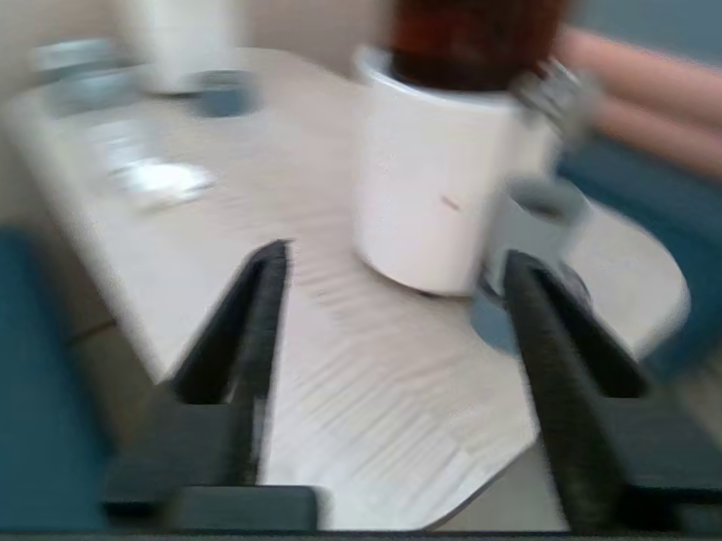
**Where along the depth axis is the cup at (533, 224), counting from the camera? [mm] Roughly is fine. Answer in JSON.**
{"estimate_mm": 450}

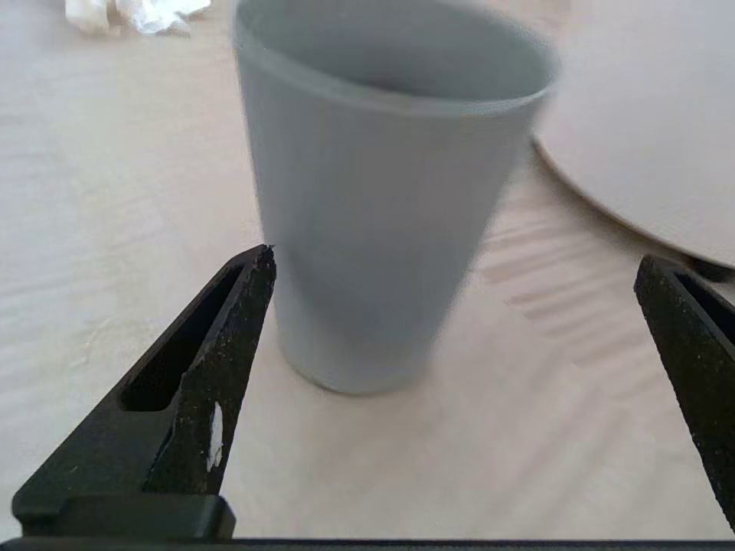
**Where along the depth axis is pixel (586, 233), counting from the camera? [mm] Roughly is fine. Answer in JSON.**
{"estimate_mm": 265}

